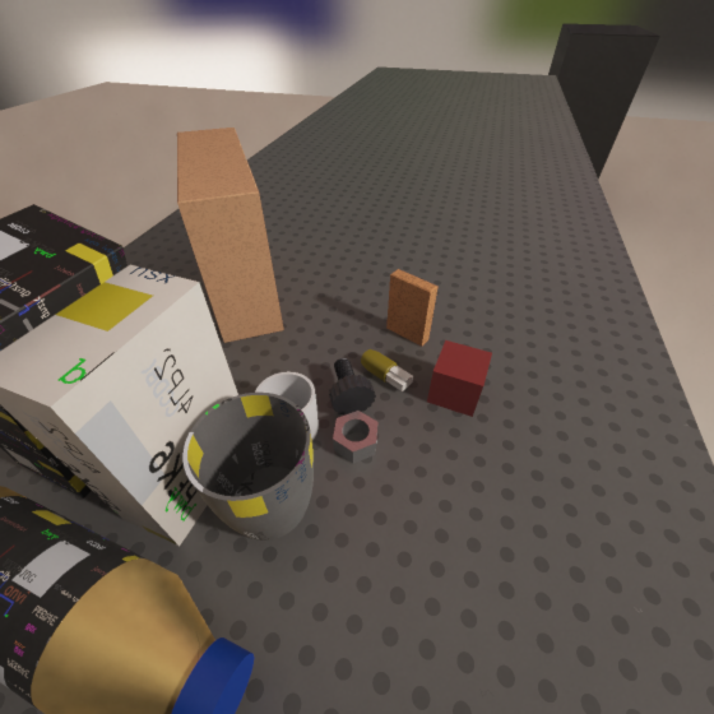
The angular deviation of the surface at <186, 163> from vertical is 90 deg.
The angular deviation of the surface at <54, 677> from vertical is 54 deg.
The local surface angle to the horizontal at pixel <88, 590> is 16 deg.
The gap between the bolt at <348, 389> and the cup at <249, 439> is 40 millimetres.
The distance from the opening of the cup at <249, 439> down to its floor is 59 millimetres.
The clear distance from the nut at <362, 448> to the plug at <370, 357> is 37 millimetres.
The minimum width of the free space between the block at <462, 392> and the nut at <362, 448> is 44 millimetres.
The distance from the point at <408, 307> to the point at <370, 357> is 49 millimetres.
